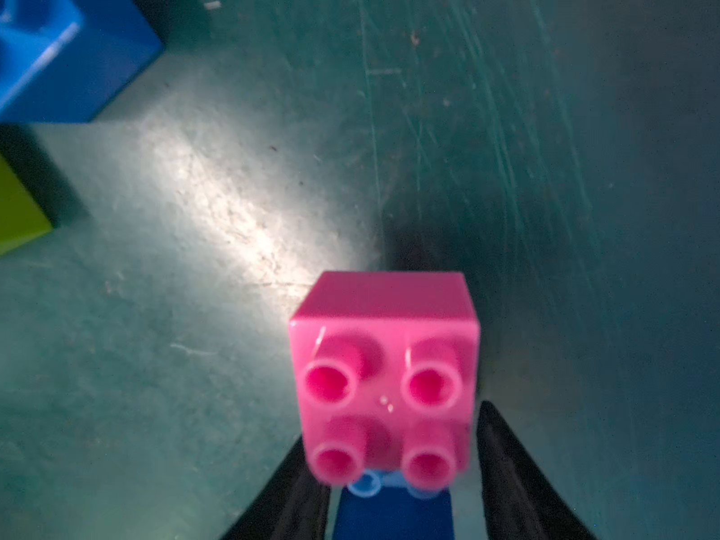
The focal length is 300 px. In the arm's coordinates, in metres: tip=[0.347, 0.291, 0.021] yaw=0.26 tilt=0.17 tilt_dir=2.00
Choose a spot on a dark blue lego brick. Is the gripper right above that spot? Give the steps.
Dark blue lego brick: at (56, 55)
Going straight down, the gripper lands at: (412, 412)
Gap right in the picture ≈ -0.069 m
Gap up in the picture ≈ 0.094 m
Picture right, in the arm's axes = (cos(yaw), sin(yaw)) = (cos(0.26), sin(0.26)) = (0.966, 0.257)
Picture up, in the arm's axes = (-sin(yaw), cos(yaw)) = (-0.257, 0.966)
Move = gap right * picture right + gap up * picture up = -0.069 * (0.966, 0.257) + 0.094 * (-0.257, 0.966) = (-0.091, 0.073) m
New position = tip + move = (0.347, 0.291) + (-0.091, 0.073) = (0.256, 0.364) m
Distance to move = sqrt((-0.091)^2 + 0.073^2) = 0.117 m
Lined up (within 0.02 m)? 0.117 >= 0.02, so no
